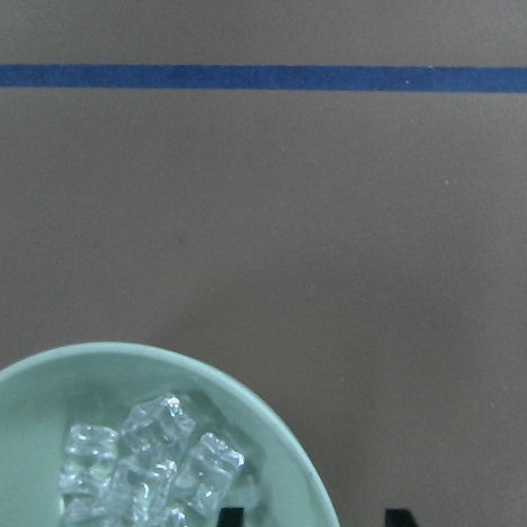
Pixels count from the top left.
Not the length, the width: how wide is the ice located at [208, 471]? In cm, please. Roughly is fine.
2
Length of the ice located at [208, 471] (longest side)? In cm, please. Roughly is fine.
3
What's the distance from my viewpoint to the ice located at [208, 471]? In cm, please. Roughly is fine.
19
